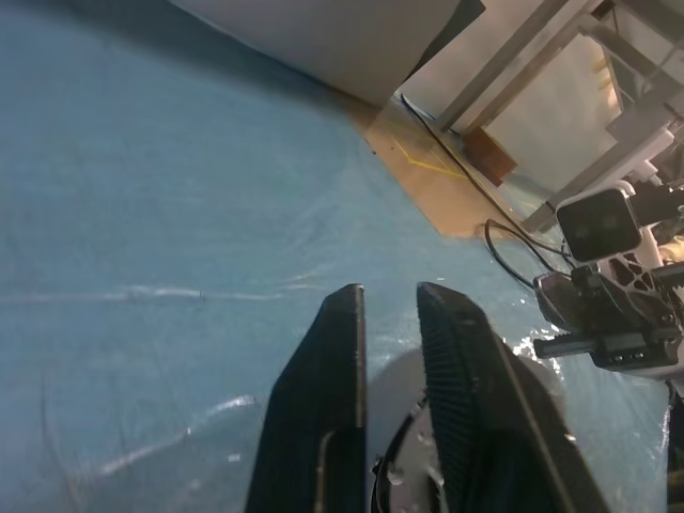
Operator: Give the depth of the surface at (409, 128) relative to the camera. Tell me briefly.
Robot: It's about 807 millimeters away.
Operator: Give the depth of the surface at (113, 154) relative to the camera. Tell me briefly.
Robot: It's about 256 millimeters away.
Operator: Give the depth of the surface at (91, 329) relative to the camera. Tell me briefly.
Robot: It's about 175 millimeters away.
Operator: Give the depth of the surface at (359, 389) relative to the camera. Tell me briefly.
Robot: It's about 65 millimeters away.
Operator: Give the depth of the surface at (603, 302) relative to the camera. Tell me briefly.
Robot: It's about 241 millimeters away.
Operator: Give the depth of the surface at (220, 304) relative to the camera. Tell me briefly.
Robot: It's about 227 millimeters away.
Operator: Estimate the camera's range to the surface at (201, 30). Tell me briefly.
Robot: The camera is 496 millimeters from the surface at (201, 30).
